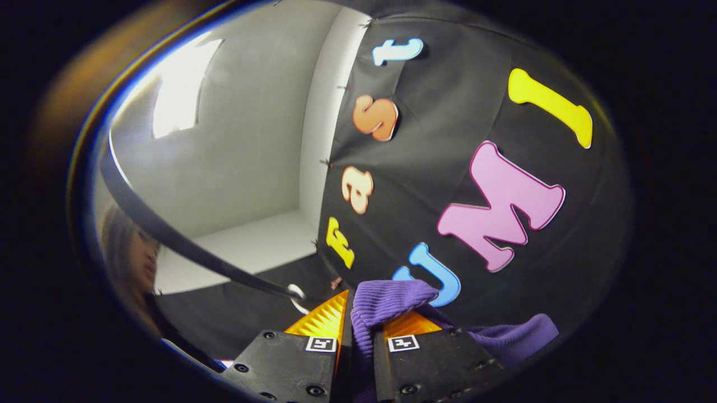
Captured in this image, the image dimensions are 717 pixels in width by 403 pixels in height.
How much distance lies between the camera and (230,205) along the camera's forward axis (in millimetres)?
1867

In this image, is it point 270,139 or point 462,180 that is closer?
point 462,180

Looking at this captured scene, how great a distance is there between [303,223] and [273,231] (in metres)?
0.433

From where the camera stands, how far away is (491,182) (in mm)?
359

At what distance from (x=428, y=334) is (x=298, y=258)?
59.04 inches

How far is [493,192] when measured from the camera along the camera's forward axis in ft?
1.179

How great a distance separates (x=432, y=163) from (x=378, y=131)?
0.942 ft

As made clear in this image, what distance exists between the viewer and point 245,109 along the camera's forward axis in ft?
4.368

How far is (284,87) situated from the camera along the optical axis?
4.780 feet

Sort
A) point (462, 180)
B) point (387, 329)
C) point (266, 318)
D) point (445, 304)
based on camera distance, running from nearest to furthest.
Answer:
point (387, 329), point (462, 180), point (445, 304), point (266, 318)

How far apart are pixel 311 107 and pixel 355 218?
1.685m

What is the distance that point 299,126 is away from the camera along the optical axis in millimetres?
1944

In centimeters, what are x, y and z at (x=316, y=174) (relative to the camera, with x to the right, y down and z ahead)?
(-47.9, -40.4, 193.2)

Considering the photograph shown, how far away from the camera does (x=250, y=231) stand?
211.4 cm

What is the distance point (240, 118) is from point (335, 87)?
105.9 cm

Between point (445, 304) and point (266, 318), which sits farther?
point (266, 318)

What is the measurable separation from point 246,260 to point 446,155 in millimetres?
2234

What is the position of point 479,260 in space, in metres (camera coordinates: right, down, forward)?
(0.354, 0.182, 0.422)

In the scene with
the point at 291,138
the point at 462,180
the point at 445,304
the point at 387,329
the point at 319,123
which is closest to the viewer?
the point at 387,329

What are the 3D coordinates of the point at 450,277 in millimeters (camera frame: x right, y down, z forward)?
(308, 274, 510)

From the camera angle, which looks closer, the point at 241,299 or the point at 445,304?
the point at 445,304

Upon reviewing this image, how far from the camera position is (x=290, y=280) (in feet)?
4.268

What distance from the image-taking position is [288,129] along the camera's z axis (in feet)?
6.097
